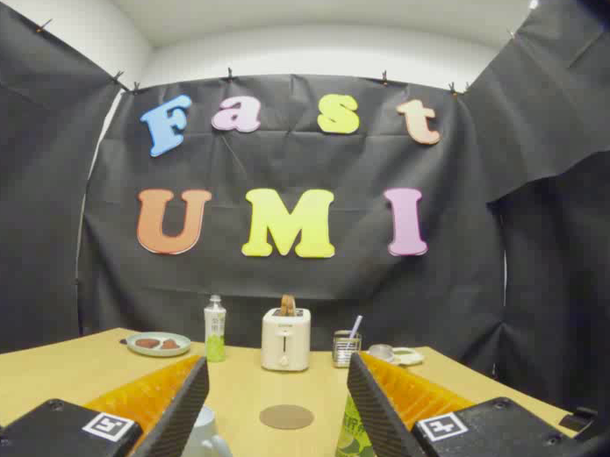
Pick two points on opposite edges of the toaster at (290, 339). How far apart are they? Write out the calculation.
Actual size ≈ 12.2 cm
Edges: (261, 339), (309, 339)
Size in the image = 309 − 261 = 48 px
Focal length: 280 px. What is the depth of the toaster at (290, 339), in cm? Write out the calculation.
Depth = focal length × actual size / size in the image = 280 × 12.2 / 48 = 71.2 cm
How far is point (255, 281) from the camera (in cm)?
100.7
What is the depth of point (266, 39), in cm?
140.8
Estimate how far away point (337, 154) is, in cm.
108.5
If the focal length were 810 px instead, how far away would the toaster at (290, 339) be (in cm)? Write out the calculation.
Depth = focal length × actual size / size in the image = 810 × 12.2 / 48 = 205.9 cm
